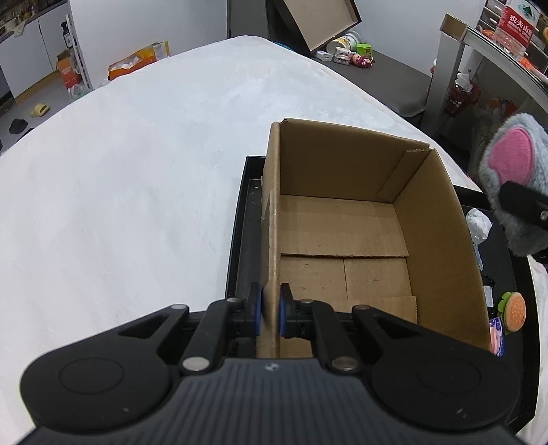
viewer distance to the spot at (138, 211) = 26 centimetres
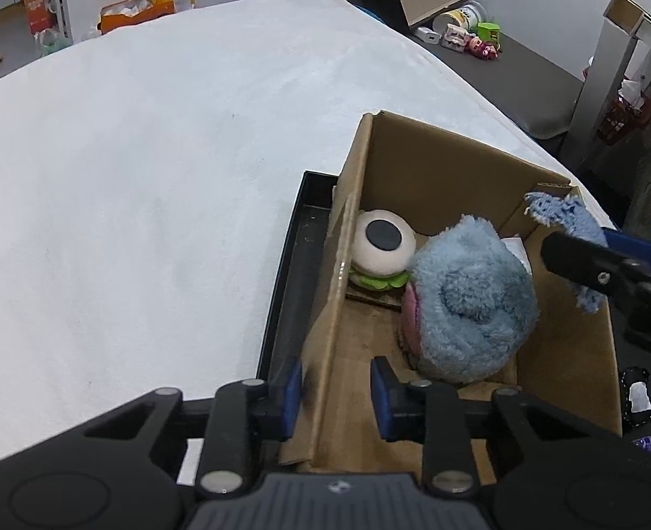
viewer distance to the spot at (526, 121) = 50 centimetres
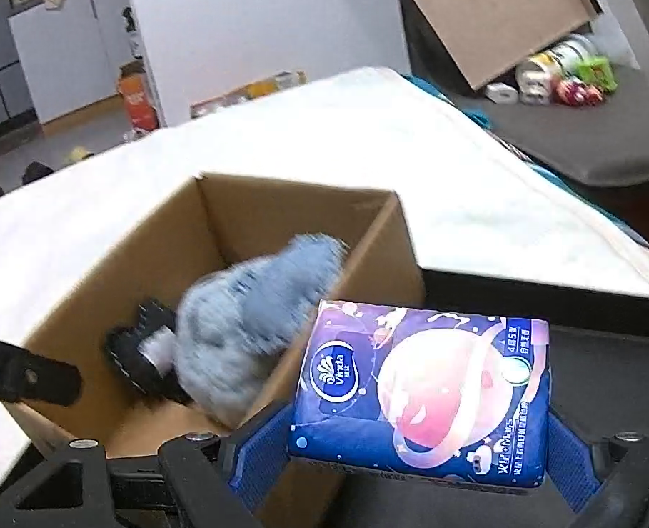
viewer distance to the spot at (547, 86) = 69 centimetres
